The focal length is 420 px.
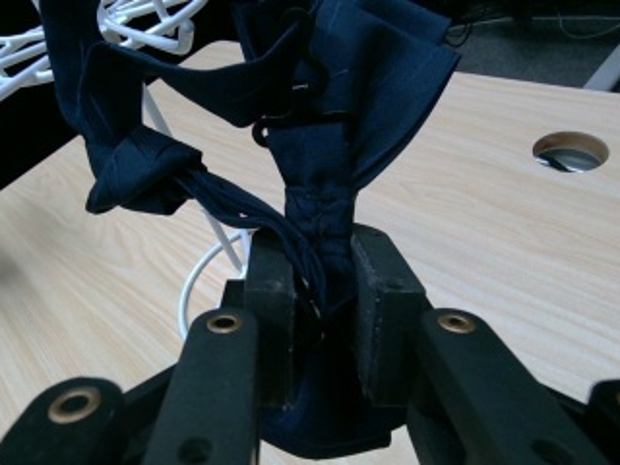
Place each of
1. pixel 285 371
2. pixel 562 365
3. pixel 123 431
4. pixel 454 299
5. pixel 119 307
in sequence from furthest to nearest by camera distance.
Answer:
pixel 119 307, pixel 454 299, pixel 562 365, pixel 285 371, pixel 123 431

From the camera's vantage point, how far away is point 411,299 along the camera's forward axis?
0.250 feet

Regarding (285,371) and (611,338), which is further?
(611,338)

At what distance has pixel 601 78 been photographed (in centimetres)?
130.8

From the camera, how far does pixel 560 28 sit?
1.61 m

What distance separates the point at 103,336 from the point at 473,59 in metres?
1.67

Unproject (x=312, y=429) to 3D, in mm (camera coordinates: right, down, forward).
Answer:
(0, 42, 89)

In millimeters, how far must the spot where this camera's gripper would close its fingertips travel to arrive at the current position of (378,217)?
235

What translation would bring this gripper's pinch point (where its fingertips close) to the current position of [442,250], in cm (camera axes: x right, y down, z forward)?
(9.3, 0.7, 19.4)

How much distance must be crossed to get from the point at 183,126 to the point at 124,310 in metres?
0.26

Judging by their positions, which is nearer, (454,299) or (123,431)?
(123,431)

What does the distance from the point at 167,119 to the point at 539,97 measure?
41.6cm

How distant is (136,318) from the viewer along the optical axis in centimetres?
32.8

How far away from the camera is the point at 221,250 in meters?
0.35

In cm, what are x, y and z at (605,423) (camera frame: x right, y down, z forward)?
(3.9, 2.5, 5.8)

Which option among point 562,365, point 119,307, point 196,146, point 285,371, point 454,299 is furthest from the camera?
point 196,146

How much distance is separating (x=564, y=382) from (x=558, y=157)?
0.20 meters

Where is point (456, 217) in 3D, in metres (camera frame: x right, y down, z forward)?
(0.109, -0.011, 0.323)

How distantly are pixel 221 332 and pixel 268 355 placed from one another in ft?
0.04

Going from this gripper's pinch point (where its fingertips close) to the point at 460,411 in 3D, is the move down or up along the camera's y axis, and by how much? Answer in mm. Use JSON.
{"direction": "down", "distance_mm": 18}

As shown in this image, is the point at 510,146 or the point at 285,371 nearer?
the point at 285,371

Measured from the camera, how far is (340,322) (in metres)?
0.09

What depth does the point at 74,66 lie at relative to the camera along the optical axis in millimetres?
89

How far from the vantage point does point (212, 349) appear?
6.4cm

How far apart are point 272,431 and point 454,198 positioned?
0.28m

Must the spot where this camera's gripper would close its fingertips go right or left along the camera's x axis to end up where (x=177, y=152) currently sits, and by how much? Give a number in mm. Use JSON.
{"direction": "left", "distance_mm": 30}

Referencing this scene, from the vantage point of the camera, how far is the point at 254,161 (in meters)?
0.43
